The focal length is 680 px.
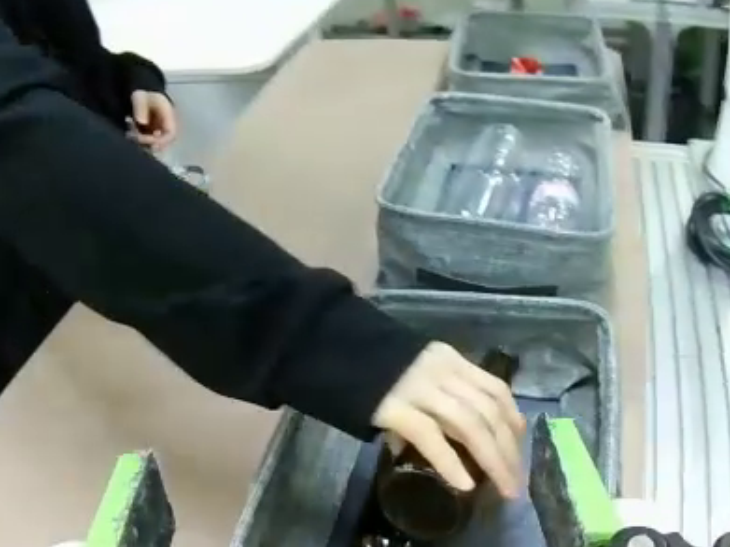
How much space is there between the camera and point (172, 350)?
41.9 cm

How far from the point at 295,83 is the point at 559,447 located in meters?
1.052

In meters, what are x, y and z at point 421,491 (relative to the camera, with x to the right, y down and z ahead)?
(0.034, 0.129, 0.386)

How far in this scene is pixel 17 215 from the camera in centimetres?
41.7

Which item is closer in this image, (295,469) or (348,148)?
(295,469)

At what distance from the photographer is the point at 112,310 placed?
42.1 cm

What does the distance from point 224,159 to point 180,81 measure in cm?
48.0

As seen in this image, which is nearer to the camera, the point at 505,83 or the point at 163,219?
the point at 163,219

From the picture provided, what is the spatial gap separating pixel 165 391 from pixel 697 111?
2.254 meters

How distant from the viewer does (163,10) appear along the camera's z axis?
5.422 ft

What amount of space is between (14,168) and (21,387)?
0.294 meters

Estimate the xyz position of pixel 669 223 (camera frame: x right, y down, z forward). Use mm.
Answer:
(458, -75, 948)

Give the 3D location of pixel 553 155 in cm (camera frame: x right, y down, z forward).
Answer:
(21.6, -13.3, 74.7)

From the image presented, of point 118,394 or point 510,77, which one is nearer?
point 118,394

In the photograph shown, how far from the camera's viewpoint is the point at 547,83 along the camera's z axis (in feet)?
2.774

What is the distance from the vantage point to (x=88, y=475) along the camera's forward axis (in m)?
0.527

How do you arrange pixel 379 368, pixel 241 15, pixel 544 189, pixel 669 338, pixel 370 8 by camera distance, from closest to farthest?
pixel 379 368 → pixel 544 189 → pixel 669 338 → pixel 241 15 → pixel 370 8

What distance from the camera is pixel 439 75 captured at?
1077 mm

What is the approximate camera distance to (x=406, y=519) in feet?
1.285

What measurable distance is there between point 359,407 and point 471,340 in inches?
7.98

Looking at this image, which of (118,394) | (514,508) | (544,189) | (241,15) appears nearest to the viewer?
(514,508)

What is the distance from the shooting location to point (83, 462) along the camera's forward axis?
53.8 cm

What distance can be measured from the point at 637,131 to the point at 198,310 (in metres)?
2.013
